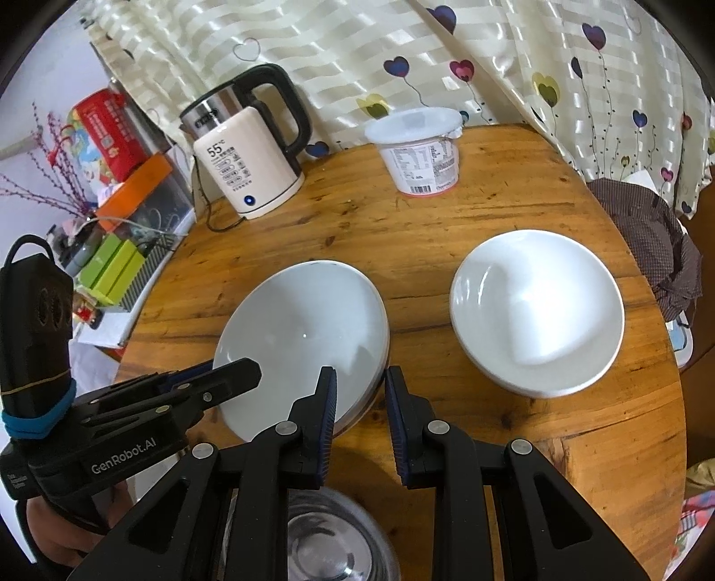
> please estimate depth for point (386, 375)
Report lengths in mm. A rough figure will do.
115 millimetres.
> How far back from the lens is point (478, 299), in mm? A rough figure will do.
153 millimetres.
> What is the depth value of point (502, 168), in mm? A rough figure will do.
301 millimetres.
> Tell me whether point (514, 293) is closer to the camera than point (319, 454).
No.
